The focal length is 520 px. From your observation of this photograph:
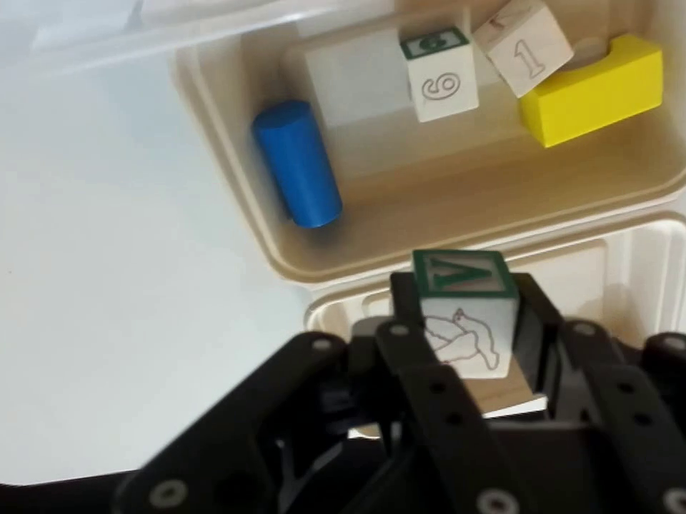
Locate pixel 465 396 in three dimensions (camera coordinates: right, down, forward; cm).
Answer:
(2.3, 2.6, 9.6)

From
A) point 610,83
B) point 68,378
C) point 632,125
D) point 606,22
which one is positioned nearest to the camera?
point 610,83

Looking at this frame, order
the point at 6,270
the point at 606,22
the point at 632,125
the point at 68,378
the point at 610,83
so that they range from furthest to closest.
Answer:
the point at 68,378 → the point at 6,270 → the point at 632,125 → the point at 606,22 → the point at 610,83

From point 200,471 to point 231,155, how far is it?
17.4cm

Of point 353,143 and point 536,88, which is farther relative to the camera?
point 353,143

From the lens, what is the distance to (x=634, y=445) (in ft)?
0.266

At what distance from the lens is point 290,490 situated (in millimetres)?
103

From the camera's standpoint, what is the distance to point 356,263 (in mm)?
276

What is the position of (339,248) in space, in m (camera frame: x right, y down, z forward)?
(-0.002, -0.005, 0.283)

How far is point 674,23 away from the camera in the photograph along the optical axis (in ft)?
0.780

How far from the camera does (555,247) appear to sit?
0.281 m

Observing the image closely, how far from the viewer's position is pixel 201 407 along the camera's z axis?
40.2cm

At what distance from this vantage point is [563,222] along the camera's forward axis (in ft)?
0.870

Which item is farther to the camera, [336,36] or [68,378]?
[68,378]

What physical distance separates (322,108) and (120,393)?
263 millimetres

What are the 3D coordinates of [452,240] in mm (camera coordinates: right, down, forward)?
(57, -8, 270)

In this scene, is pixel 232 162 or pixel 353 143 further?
pixel 353 143

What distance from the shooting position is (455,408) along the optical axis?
93 mm

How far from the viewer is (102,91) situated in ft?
0.859

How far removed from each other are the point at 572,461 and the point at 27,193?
11.89 inches

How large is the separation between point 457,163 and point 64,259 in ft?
0.778

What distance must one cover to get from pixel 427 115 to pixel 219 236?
147 millimetres

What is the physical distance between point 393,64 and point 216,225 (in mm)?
136
